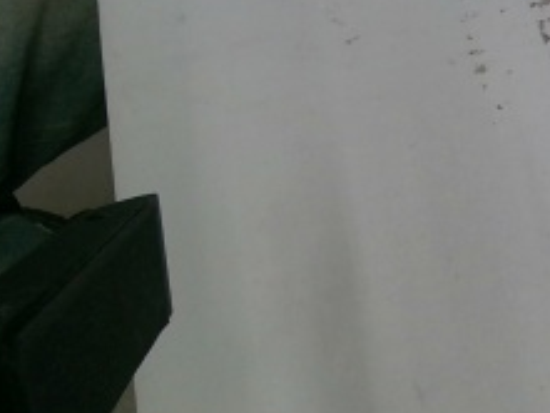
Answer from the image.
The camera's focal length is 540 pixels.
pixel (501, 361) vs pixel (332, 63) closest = Pixel (501, 361).
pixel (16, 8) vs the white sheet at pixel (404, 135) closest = The white sheet at pixel (404, 135).
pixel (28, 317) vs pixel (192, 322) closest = Pixel (28, 317).
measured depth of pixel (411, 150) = 25.3 centimetres.
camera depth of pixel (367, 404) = 22.4 centimetres.
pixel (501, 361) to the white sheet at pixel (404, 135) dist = 11.2 centimetres.
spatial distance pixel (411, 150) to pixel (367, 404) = 11.6 centimetres.
